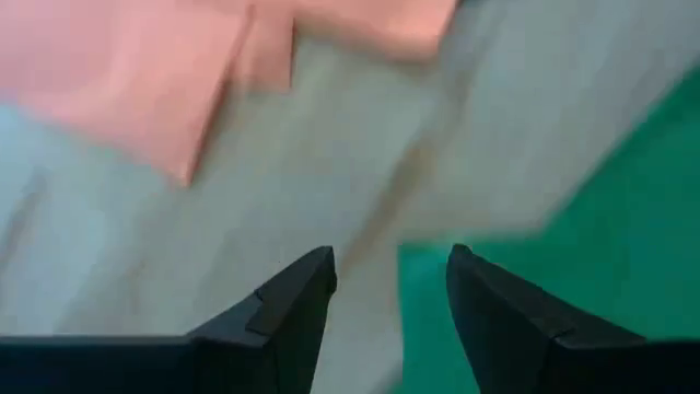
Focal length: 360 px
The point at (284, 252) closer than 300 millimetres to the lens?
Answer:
yes
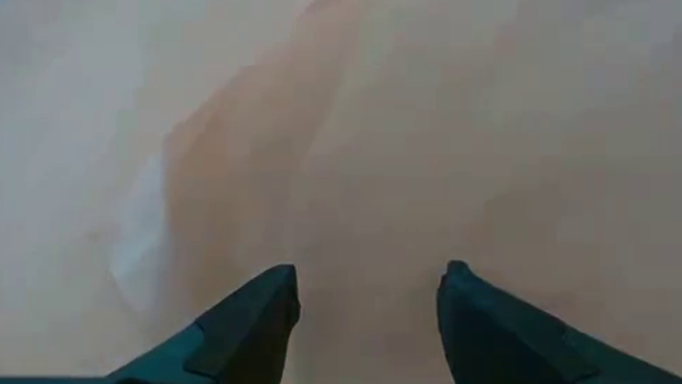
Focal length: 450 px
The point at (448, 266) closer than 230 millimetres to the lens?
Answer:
yes
